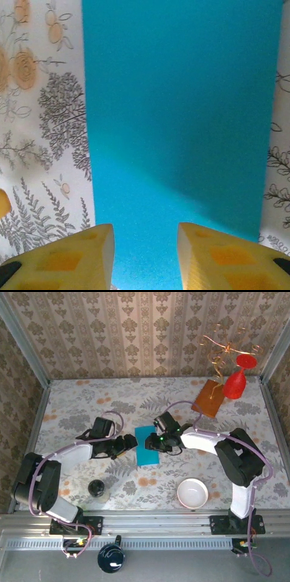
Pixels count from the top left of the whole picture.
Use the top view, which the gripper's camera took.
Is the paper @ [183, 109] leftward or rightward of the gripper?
right
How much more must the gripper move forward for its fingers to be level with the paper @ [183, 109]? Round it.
~4 cm
